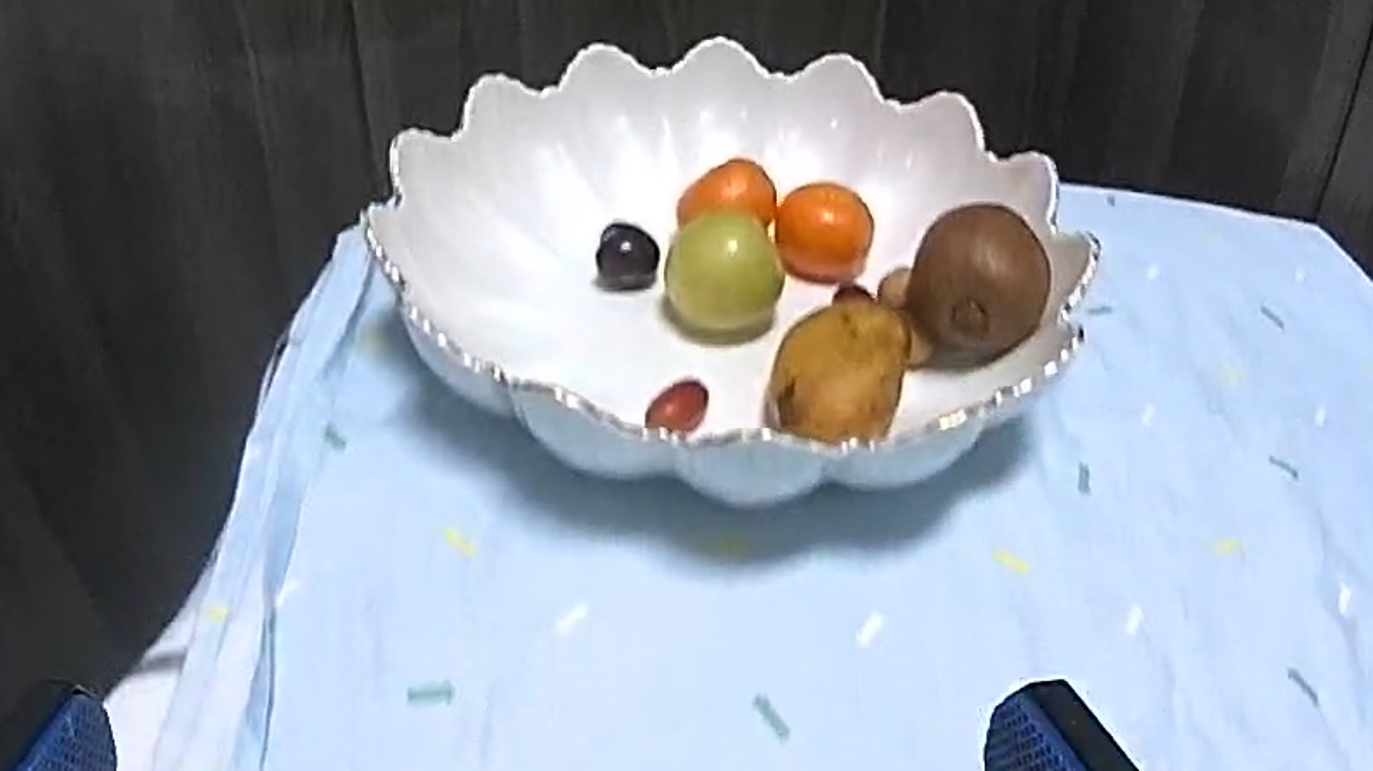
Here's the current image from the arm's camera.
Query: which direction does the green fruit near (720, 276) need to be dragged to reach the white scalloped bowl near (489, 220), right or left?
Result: left
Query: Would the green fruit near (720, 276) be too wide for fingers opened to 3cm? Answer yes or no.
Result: Yes.
